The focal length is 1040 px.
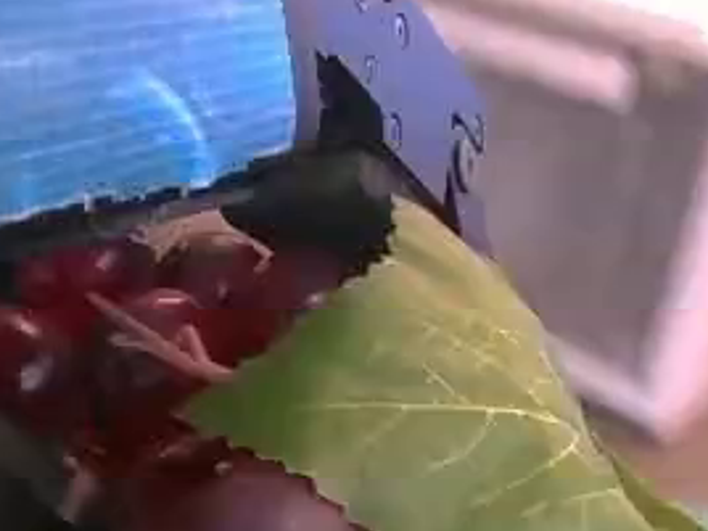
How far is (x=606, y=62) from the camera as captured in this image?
151.8 cm

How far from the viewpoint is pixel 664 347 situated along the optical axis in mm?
1695

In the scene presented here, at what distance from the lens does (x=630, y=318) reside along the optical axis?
1.737 meters

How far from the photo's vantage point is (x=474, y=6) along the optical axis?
5.384 ft

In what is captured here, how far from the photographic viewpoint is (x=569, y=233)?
1.789 metres

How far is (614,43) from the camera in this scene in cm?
153.3

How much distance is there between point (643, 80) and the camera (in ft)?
5.124

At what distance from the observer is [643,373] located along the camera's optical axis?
5.700 feet

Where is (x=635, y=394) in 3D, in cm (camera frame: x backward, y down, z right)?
(-175.3, 22.1, 47.4)

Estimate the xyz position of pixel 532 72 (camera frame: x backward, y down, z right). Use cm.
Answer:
(-160.6, -28.3, 26.5)

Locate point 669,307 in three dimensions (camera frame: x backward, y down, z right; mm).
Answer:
(-1674, 71, 502)

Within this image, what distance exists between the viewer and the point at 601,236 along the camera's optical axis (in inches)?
68.55
